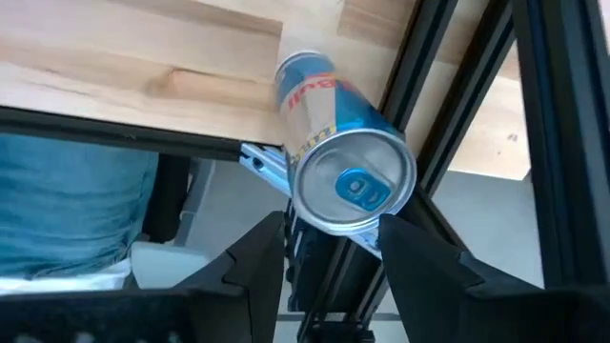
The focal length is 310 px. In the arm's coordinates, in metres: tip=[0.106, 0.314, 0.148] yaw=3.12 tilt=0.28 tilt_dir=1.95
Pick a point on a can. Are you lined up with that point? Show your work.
Can: pixel (350, 161)
Going straight down, the gripper lands at: (330, 185)
Error right in the picture ≈ 0.008 m
Error up in the picture ≈ 0.009 m
Picture right, in the arm's axes = (cos(yaw), sin(yaw)) = (cos(3.12), sin(3.12)) = (-1.000, 0.022)
Picture up, in the arm's axes = (-sin(yaw), cos(yaw)) = (-0.022, -1.000)
Move = error right × picture right + error up × picture up = 0.008 × (-1.000, 0.022) + 0.009 × (-0.022, -1.000) = (-0.008, -0.009) m
Goal = tip + move = (0.106, 0.314) + (-0.008, -0.009) = (0.098, 0.305) m
Distance to move = √((-0.008)² + (-0.009)²) = 0.012 m
Lined up (within 0.02 m)? 0.012 < 0.02, so yes
